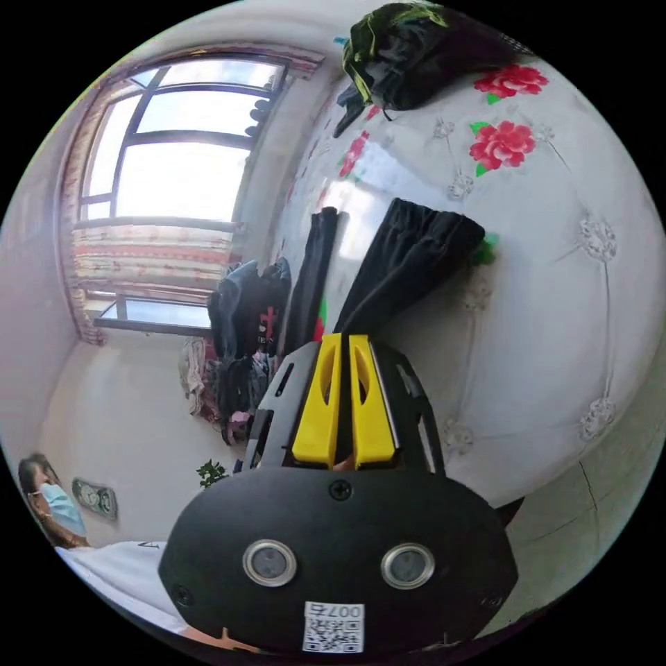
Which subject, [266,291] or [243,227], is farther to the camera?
[243,227]

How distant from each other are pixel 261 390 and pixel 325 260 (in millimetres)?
933

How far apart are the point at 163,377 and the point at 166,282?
41.19 inches

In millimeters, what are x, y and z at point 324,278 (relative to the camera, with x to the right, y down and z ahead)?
(-17, -159, 511)

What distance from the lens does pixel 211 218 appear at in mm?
1515

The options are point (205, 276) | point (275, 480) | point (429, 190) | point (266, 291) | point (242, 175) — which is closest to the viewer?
point (275, 480)

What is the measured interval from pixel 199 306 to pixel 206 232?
92.7 cm

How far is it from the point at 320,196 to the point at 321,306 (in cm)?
49.1

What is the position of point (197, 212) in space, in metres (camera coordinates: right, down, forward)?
(-1.329, -1.240, 1.424)

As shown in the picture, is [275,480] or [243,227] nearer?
[275,480]

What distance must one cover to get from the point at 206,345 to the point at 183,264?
891 millimetres

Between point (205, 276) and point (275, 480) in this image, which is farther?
point (205, 276)

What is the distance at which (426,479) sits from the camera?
0.044m

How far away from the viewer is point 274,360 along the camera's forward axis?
102.6cm

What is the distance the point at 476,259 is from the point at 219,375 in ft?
3.928

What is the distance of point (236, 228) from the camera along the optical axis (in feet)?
5.246

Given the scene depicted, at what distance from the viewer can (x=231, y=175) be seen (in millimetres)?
1319

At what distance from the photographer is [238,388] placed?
1.058 meters

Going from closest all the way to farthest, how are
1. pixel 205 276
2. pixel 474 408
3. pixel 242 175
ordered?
pixel 474 408 < pixel 242 175 < pixel 205 276

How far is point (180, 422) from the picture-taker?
1482 millimetres

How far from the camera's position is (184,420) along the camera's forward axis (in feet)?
4.957

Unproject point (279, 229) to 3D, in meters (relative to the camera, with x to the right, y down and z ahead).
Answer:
(-0.394, -0.830, 1.344)

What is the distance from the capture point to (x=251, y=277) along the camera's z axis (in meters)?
0.778
